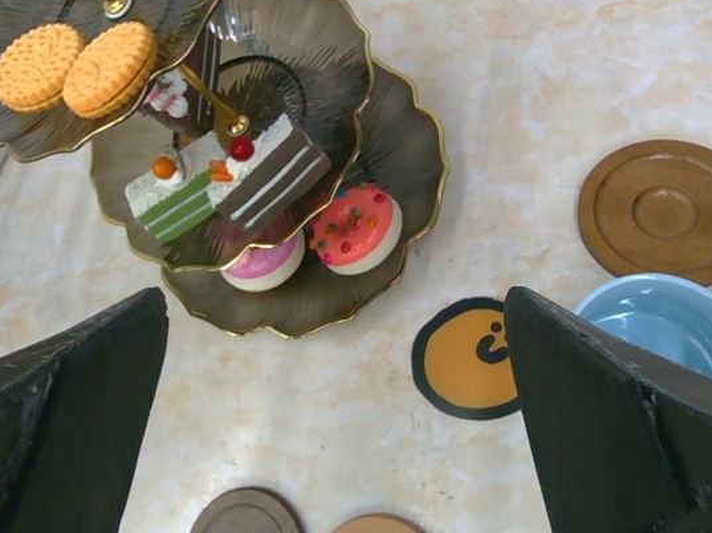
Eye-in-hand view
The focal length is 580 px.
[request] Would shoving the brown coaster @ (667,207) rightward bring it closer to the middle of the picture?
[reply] No
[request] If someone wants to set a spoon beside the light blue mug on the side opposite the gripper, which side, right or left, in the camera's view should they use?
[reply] Right
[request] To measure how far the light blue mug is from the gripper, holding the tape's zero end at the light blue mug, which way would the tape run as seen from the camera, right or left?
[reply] Left
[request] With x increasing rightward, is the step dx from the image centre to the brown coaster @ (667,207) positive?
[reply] Yes
